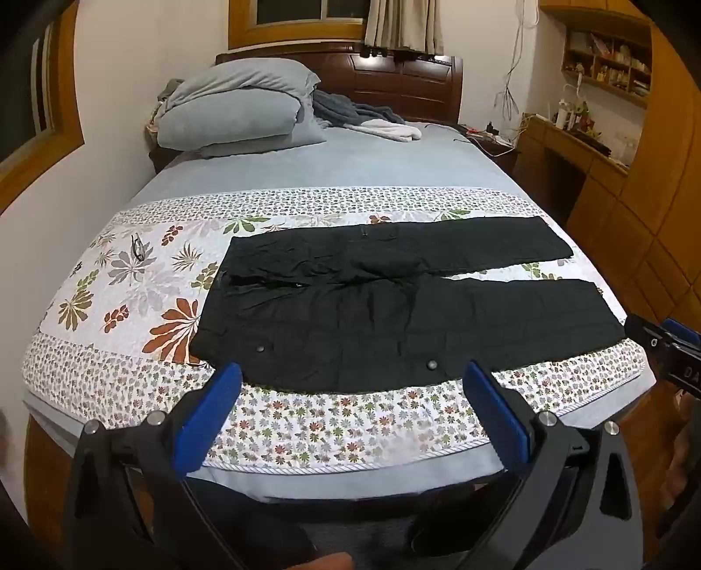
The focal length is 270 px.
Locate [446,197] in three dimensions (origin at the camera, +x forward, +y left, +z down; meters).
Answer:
(0.822, -0.313, -0.303)

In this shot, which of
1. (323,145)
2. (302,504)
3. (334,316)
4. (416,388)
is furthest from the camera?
(323,145)

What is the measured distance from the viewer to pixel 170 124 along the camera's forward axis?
2.810 feet

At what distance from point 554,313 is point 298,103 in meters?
1.203

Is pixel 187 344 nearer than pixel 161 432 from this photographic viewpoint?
No

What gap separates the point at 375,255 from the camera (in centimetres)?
55.2

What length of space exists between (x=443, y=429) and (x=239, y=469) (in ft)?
0.974

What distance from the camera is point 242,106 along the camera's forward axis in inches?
35.46

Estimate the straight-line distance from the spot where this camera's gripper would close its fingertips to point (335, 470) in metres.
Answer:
0.271

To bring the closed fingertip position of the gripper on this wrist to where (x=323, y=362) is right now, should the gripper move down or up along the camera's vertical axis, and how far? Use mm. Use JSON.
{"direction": "down", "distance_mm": 76}

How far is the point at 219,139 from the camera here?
97.7 centimetres

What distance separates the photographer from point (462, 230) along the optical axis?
26.39 inches

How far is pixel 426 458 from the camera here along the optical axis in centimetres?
31.3

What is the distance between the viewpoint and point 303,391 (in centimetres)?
37.2

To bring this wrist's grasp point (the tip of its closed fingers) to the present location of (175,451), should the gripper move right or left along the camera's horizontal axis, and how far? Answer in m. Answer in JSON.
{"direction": "left", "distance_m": 0.053}

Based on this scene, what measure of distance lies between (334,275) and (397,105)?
1738 millimetres

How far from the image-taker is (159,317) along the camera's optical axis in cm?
43.4

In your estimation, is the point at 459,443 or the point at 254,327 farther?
the point at 254,327

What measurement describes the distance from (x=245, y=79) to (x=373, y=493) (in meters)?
1.431

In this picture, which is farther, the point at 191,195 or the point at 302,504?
the point at 191,195

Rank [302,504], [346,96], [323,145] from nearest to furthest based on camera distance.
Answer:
[302,504] → [323,145] → [346,96]

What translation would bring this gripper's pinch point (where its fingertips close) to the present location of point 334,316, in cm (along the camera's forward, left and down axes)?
(32.9, 3.1, 1.3)

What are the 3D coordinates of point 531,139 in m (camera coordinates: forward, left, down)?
(1.711, -1.581, -1.318)

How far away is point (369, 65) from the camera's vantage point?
56.02 inches

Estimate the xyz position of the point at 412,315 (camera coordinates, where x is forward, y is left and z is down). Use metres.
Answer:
(0.456, -0.104, 0.047)

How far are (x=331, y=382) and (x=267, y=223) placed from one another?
1.612ft

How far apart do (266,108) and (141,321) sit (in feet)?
3.206
